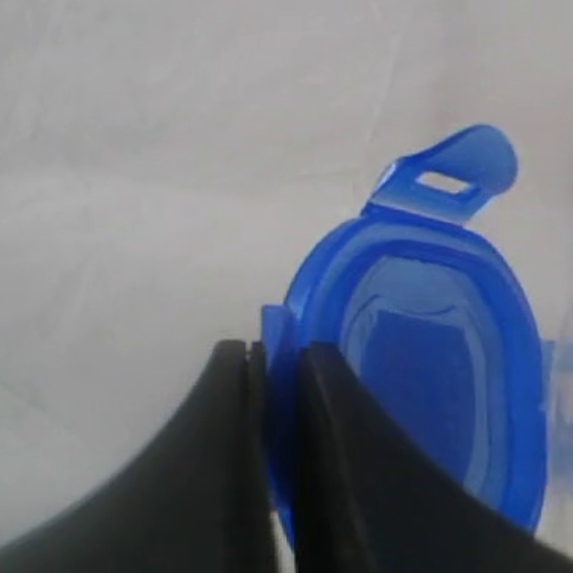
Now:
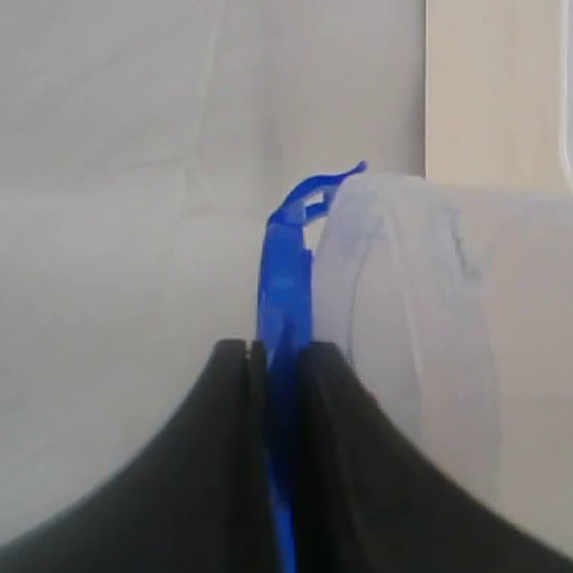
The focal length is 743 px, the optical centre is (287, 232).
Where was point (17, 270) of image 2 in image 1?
[185, 270]
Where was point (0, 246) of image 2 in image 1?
[172, 245]
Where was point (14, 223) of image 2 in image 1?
[187, 225]
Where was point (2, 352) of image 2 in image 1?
[165, 348]
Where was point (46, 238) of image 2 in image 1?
[215, 242]
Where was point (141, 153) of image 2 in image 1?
[312, 166]
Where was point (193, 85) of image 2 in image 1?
[369, 102]
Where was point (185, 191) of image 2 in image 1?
[352, 207]
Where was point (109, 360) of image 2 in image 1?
hidden
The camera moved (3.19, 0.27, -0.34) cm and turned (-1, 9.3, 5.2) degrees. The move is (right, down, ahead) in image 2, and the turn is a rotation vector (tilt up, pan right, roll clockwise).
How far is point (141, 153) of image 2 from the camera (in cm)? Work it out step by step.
Match in image 1: (312, 166)
Lens distortion: small
Without the rotation = (312, 166) rotated by (1, -9.3, -5.2) degrees = (184, 156)
Disparity in x = 184 − 141 = 43 px
Pixels from centre = 184 − 287 = -103 px
Depth = (focal length × move right − pixels from centre × move ahead) ÷ disparity = (743 × 3.19 − (-103) × (-0.34)) ÷ 43 = (2370.17 − 35.02) ÷ 43 = 2335.15 ÷ 43 = 54.3 cm
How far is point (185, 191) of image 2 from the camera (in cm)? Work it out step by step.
Match in image 1: (352, 207)
Lens distortion: small
Without the rotation = (352, 207) rotated by (1, -9.3, -5.2) degrees = (228, 194)
Disparity in x = 228 − 185 = 43 px
Pixels from centre = 228 − 287 = -59 px
Depth = (focal length × move right − pixels from centre × move ahead) ÷ disparity = (743 × 3.19 − (-59) × (-0.34)) ÷ 43 = (2370.17 − 20.06) ÷ 43 = 2350.11 ÷ 43 = 54.7 cm
